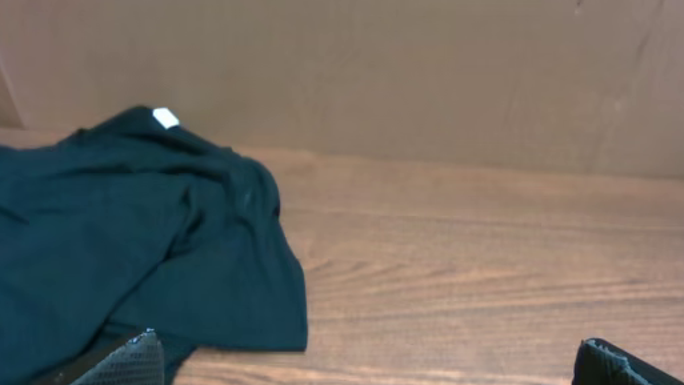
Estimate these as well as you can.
Prompt: So how far away from us is the surface at (399, 43) in this picture? Tell me briefly.
Response: Depth: 21.1 inches.

Prompt: So how far away from us is the surface at (131, 304) in this picture? Tell me briefly.
Response: Depth: 12.5 inches.

Prompt: So how far away from us is the surface at (319, 273) in this picture? Tell me briefly.
Response: Depth: 15.3 inches.

Prompt: So how far away from us is the surface at (314, 216) in this picture? Tell me briefly.
Response: Depth: 18.6 inches.

Prompt: So how far away from us is the surface at (226, 231) in this picture? Tell me briefly.
Response: Depth: 16.0 inches.

Prompt: So how far away from us is the surface at (416, 213) in this picture? Tell me briefly.
Response: Depth: 19.2 inches.

Prompt: How far from the camera would you say the surface at (111, 1) is? Tell me briefly.
Response: It's about 20.8 inches away.

Prompt: Find the distance between the surface at (399, 43) and the surface at (131, 304). Tell me briefly.
Response: Looks like 16.1 inches.

